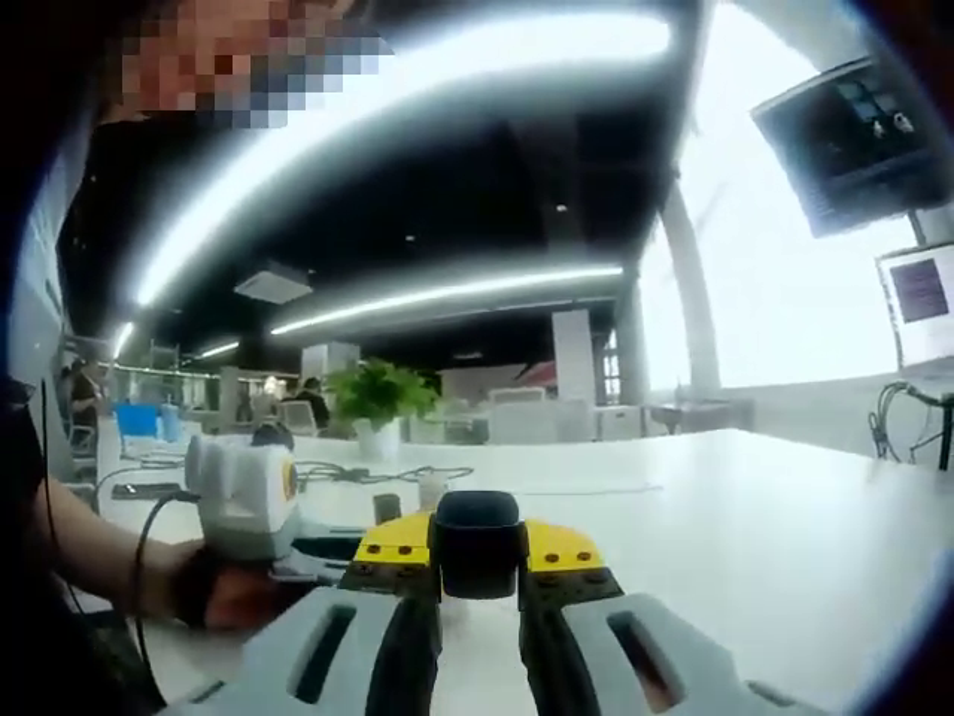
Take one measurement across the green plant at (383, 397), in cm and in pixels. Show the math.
Physical span ≈ 19.2 cm
Edge pixels: (371, 360), (391, 420)
Span in the image = √((391 - 371)² + (420 - 360)²) = 63 px
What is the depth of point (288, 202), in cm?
206.8
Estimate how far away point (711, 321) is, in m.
1.859
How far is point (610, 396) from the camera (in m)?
5.266
